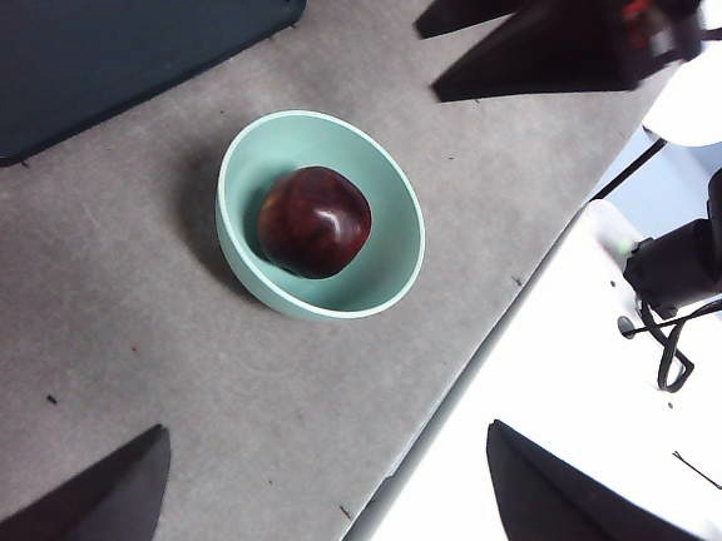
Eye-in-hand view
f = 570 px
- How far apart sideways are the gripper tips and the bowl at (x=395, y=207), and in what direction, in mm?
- 38 millimetres right
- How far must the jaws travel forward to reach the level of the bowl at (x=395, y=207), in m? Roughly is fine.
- approximately 0.23 metres
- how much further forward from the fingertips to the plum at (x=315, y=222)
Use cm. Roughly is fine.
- approximately 19 centimetres
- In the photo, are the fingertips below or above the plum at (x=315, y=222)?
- below
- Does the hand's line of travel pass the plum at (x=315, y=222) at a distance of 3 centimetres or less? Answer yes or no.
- yes
